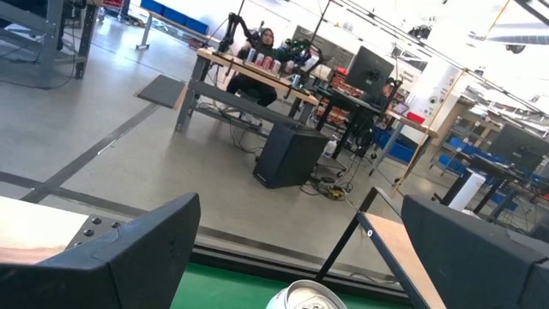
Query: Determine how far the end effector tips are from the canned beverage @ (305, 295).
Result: 0.300 meters
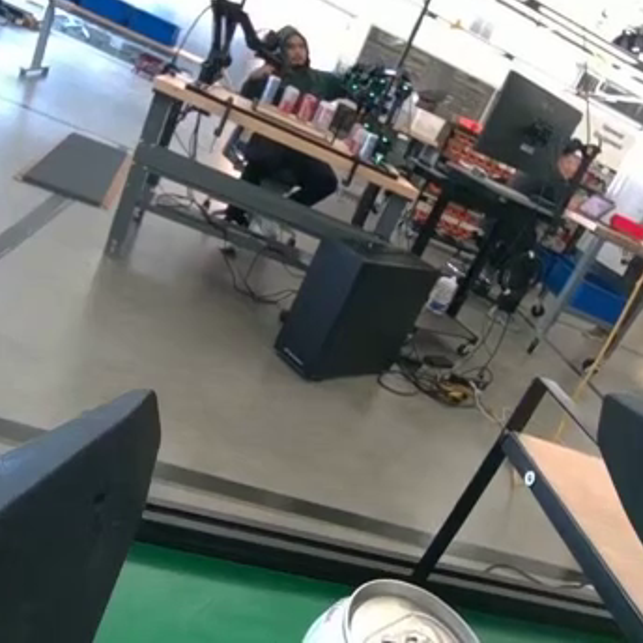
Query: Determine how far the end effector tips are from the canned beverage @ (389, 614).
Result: 0.300 meters
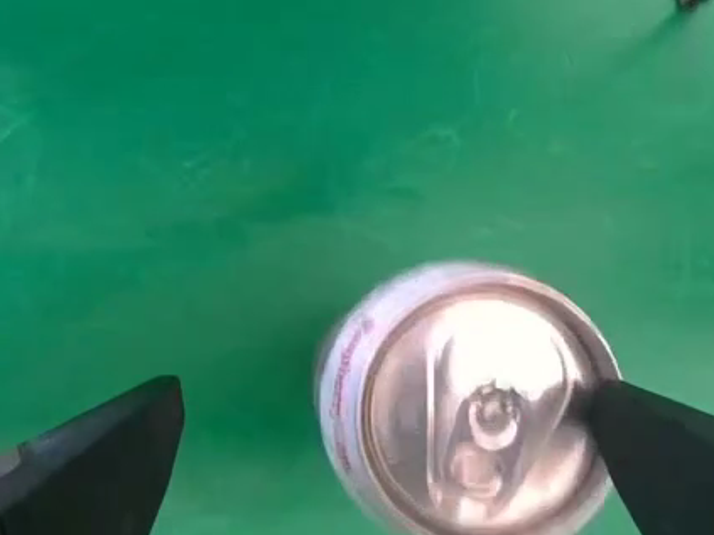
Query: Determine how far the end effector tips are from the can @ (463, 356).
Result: 0.017 meters
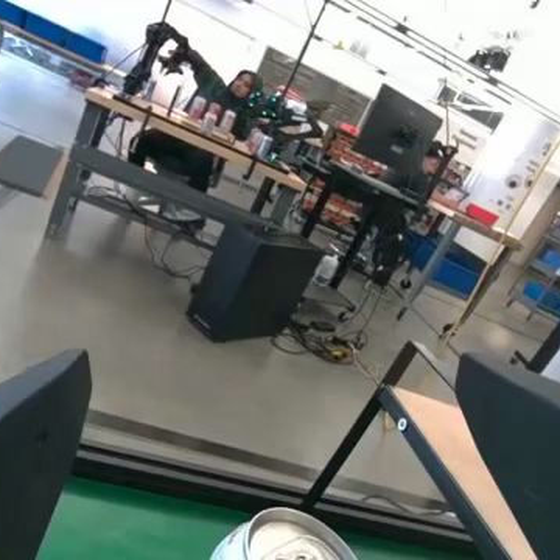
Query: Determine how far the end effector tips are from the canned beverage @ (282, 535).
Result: 0.300 meters
